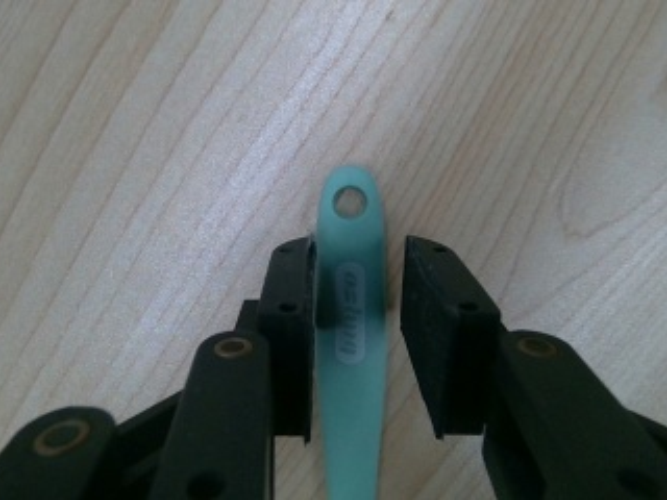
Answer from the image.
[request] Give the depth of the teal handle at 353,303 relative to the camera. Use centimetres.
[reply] 10 centimetres
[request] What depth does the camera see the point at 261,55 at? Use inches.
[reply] 4 inches
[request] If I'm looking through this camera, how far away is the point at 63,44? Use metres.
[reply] 0.11 metres
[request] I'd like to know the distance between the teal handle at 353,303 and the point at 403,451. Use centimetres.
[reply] 5 centimetres
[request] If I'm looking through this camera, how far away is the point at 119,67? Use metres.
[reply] 0.11 metres
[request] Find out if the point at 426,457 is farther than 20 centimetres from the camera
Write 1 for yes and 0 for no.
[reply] 0
